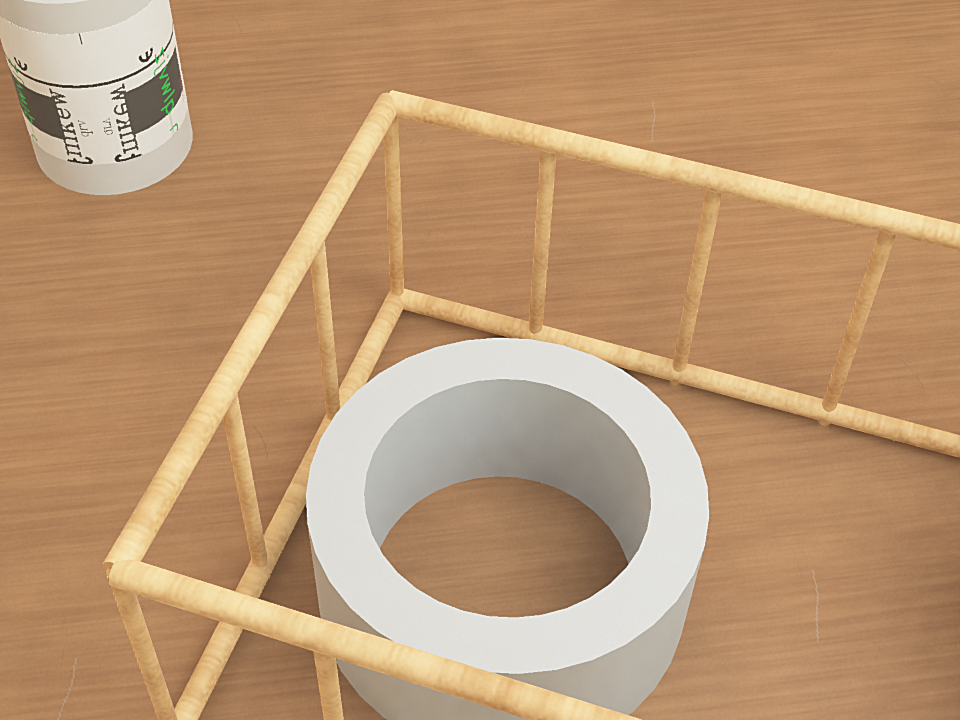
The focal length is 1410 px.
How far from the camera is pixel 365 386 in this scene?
396 mm

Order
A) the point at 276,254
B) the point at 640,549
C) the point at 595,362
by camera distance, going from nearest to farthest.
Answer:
the point at 640,549 → the point at 595,362 → the point at 276,254

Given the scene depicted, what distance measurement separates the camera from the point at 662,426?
1.275 feet

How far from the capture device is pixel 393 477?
1.330 ft

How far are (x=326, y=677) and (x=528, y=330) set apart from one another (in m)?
0.180

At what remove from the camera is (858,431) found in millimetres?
449

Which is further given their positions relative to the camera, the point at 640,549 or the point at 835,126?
the point at 835,126

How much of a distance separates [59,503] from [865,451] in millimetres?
249

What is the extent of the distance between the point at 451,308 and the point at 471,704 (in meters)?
0.154

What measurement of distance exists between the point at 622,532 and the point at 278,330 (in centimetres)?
13.7

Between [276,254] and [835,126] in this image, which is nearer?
[276,254]

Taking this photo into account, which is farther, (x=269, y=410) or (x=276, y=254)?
(x=276, y=254)

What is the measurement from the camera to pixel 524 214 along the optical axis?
0.509 m

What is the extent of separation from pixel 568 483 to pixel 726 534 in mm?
50

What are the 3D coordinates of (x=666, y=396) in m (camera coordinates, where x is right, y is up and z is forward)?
(0.060, -0.012, 0.457)

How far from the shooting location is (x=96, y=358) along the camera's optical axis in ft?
1.517

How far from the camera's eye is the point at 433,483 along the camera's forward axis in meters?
0.427

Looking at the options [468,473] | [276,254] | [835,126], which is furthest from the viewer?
[835,126]

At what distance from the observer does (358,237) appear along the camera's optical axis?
500mm

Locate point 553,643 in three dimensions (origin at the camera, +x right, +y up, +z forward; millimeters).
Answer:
(18, -69, 346)

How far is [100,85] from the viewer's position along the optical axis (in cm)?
47.4

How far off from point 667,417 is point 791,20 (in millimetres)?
261

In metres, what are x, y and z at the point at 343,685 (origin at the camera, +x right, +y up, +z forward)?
(-0.038, -0.090, 0.390)
